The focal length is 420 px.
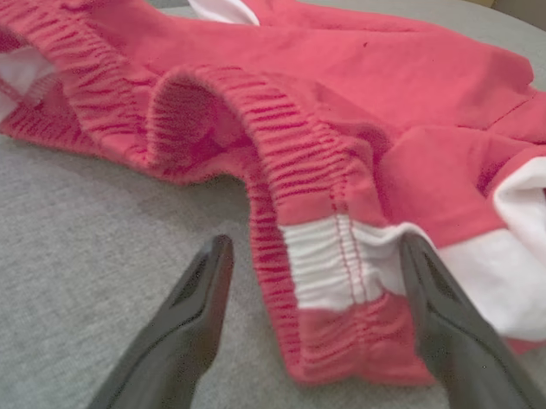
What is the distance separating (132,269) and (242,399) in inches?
1.87

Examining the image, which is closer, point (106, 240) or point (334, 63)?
point (106, 240)

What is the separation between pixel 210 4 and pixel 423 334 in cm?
18.7

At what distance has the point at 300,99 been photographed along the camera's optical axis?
103 millimetres

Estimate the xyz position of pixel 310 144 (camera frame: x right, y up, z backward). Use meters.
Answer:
(0.009, 0.013, -0.096)

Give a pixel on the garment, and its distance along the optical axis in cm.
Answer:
(366, 82), 17.7 cm

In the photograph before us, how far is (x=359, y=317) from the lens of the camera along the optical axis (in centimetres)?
9.6

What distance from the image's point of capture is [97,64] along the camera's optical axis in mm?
126

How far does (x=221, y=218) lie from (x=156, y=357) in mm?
72

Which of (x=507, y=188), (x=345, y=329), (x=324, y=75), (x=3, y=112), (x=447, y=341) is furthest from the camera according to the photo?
(x=324, y=75)

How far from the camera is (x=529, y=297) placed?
9.7 cm

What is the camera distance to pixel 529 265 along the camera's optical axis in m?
0.10

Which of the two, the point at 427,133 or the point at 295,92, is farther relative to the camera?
the point at 427,133

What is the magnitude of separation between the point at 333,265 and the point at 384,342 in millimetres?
24

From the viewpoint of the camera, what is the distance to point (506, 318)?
0.322 feet

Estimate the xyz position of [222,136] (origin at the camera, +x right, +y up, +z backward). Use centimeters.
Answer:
(-1.4, 2.0, -12.7)

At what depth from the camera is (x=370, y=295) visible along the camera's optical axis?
0.10 meters

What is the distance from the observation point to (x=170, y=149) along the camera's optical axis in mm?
126
